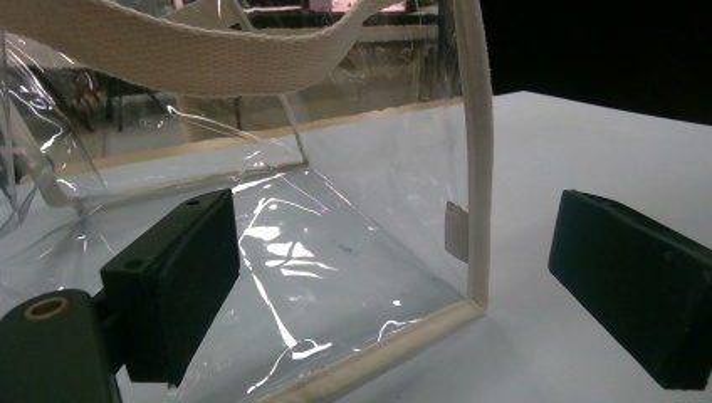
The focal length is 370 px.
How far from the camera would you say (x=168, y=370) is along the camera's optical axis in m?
0.068

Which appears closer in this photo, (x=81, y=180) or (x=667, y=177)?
(x=81, y=180)

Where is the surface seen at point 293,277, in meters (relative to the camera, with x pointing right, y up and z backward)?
(-0.041, -0.049, -0.234)

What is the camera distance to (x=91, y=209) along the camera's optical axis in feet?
0.967

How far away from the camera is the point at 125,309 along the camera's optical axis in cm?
6.5

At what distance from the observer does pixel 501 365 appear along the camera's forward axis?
0.572ft

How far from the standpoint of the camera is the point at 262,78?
0.336 feet

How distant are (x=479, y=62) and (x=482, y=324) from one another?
134mm

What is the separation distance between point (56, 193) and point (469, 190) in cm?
26.1

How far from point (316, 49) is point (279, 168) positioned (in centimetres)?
28.7

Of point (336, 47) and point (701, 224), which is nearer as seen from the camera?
point (336, 47)

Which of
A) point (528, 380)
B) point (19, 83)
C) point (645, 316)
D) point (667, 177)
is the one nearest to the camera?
point (645, 316)

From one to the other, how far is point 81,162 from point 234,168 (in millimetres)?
145

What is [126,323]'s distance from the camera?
0.216 ft

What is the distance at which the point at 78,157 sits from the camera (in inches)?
9.77

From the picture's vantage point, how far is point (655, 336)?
6.0cm

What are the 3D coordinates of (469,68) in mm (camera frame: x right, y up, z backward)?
(44, 53, -143)

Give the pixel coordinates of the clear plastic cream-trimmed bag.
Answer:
[336, 252]
